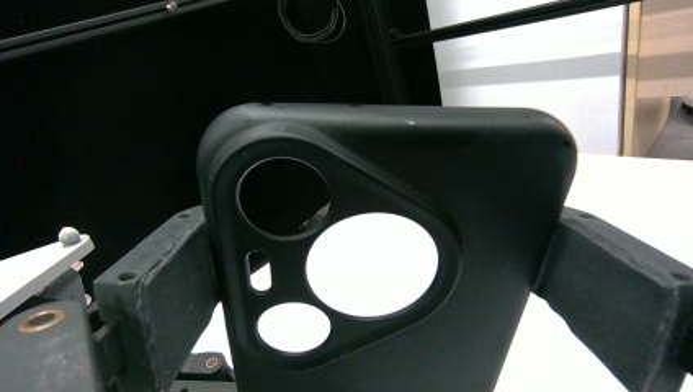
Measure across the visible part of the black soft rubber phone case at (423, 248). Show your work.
Real span ≈ 7.5 cm
Opposite edges: (213, 248), (545, 248)
Apparent span = 545 − 213 = 332 px
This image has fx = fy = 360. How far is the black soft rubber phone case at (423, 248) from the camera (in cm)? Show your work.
Depth = focal length × real span ÷ apparent span = 360 × 7.5 ÷ 332 = 8.1 cm
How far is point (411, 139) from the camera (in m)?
0.071
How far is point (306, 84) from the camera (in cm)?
138.8
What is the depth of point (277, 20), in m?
1.268
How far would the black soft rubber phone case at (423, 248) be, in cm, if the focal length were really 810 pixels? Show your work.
Depth = focal length × real span ÷ apparent span = 810 × 7.5 ÷ 332 = 18.3 cm
